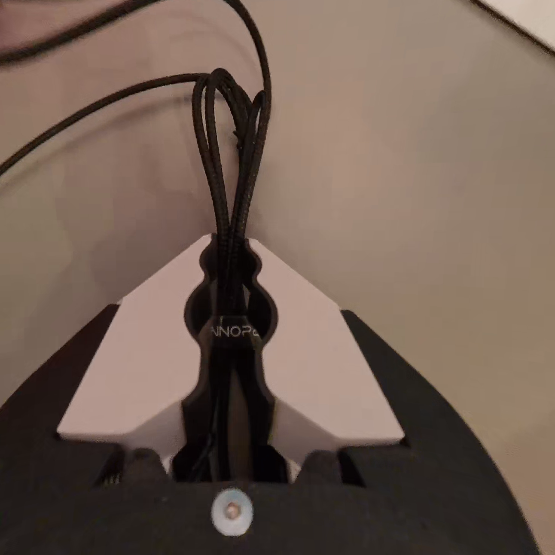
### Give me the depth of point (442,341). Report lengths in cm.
Its depth is about 15.3 cm.

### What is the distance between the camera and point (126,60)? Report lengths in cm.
Point (126,60) sits about 18.6 cm away.

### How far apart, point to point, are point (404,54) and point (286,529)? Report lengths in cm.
My estimate is 20.6 cm.

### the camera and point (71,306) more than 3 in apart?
yes

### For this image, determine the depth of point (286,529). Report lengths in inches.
Roughly 1.9 in from the viewpoint.

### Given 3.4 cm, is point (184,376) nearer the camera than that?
no

